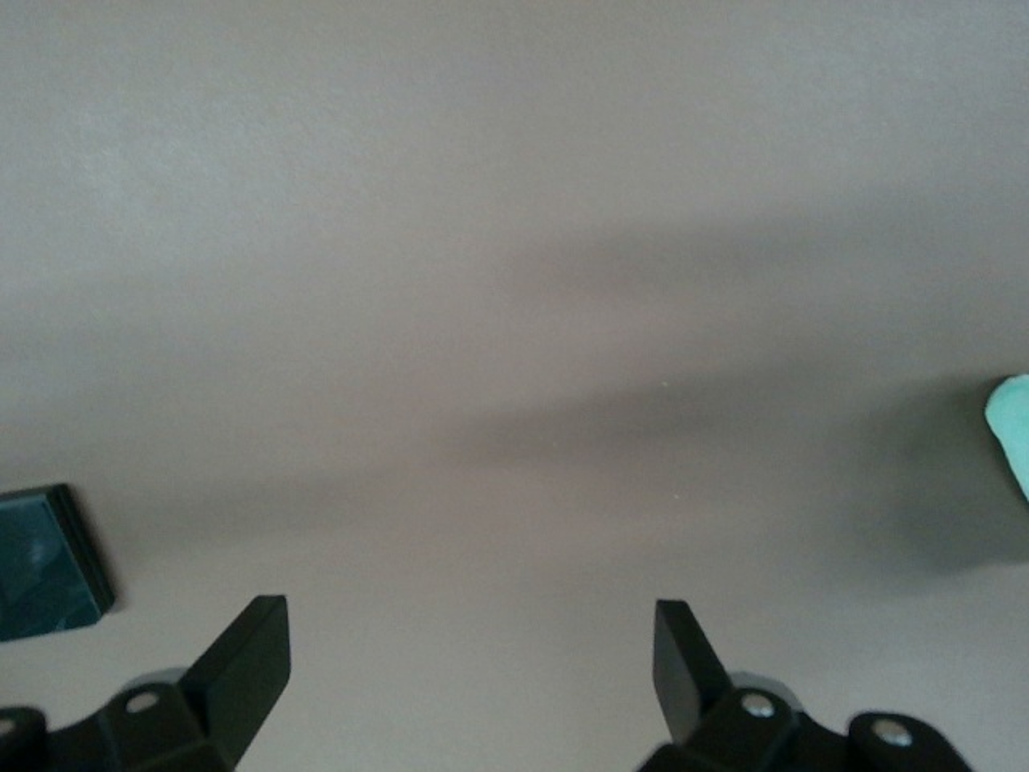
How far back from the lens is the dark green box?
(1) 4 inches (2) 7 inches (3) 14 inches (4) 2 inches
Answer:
3
